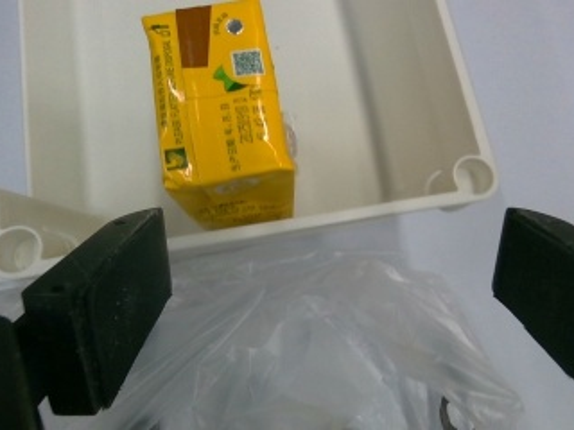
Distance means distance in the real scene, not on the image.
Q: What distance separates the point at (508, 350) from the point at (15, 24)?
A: 35.7 cm
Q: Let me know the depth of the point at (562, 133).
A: 24.2 cm
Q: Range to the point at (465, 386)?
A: 20.3 cm
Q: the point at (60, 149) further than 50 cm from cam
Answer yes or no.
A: no
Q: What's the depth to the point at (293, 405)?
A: 19.9 cm
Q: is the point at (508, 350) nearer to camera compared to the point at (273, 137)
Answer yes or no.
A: no
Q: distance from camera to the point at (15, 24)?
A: 25.4 cm
